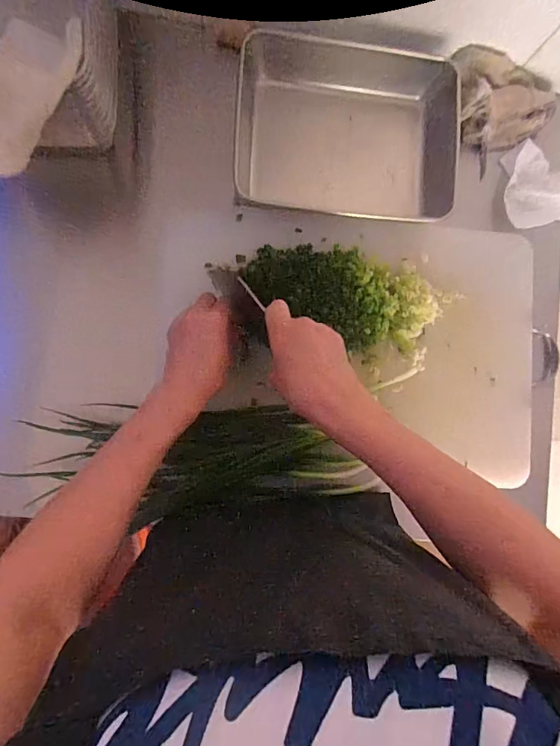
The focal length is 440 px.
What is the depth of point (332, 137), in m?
0.490
